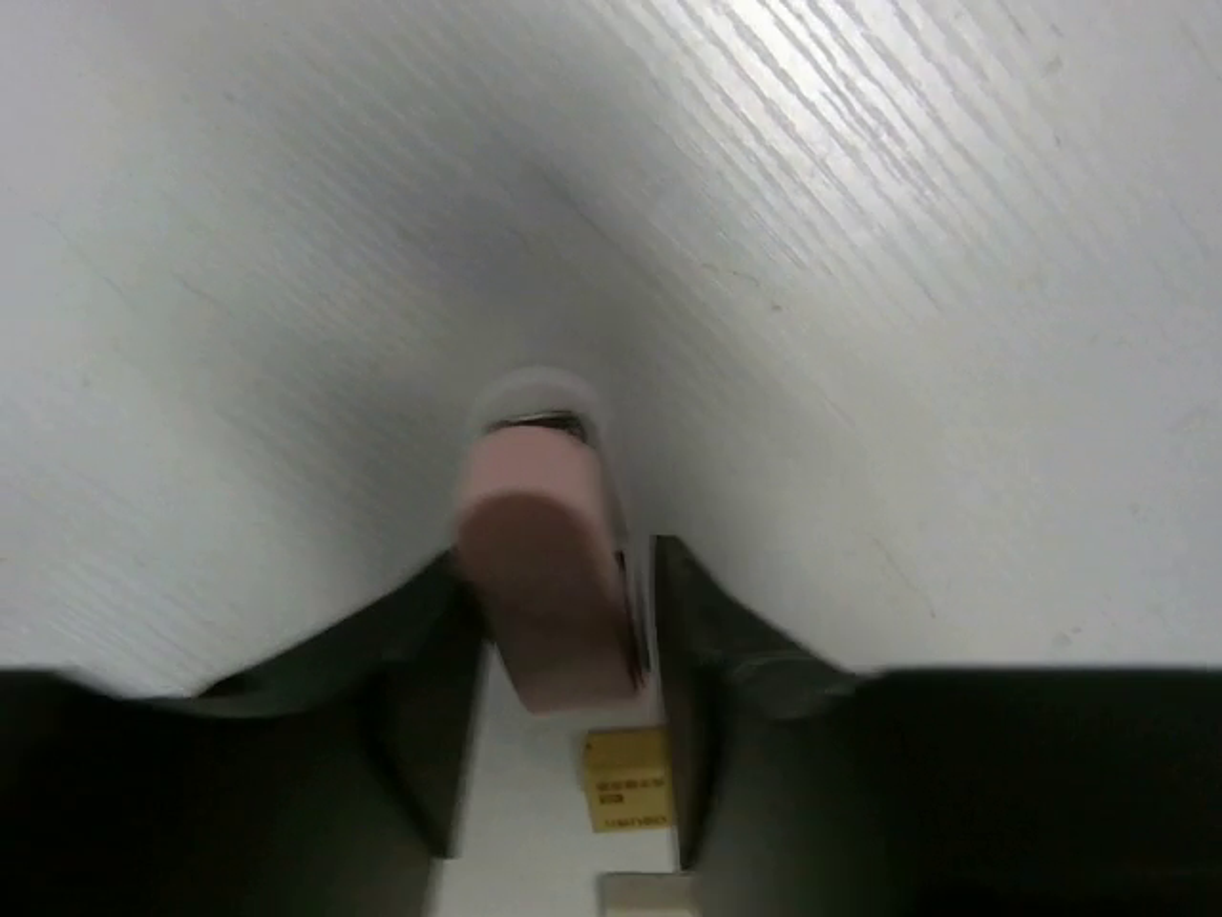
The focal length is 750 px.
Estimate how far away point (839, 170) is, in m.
0.123
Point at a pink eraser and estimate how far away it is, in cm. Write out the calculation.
Location: (537, 543)
Edge pixels: (471, 581), (615, 553)
Apparent size = √((615 − 471)² + (581 − 553)²) = 147 px
Real size ≈ 2.4 cm
Depth = focal length × real size / apparent size = 750 × 2.4 / 147 = 12.2 cm
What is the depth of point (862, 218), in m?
0.126
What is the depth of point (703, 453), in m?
0.147
